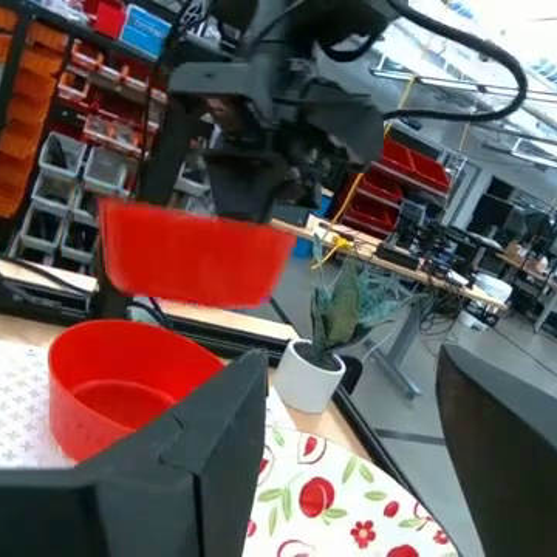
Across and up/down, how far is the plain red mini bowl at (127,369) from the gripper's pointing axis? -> left: 13.1 cm, down: 12.6 cm
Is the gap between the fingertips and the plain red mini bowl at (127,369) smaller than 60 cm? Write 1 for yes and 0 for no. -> 1
